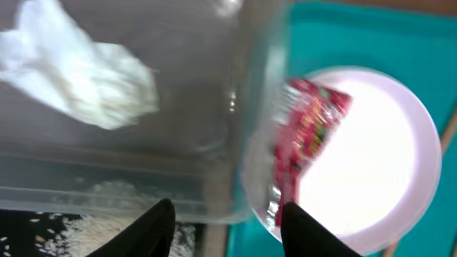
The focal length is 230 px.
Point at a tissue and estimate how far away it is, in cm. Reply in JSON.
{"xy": [78, 75], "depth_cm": 18.2}
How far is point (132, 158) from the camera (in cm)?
23.6
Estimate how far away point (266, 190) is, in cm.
21.7
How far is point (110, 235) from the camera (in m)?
0.247
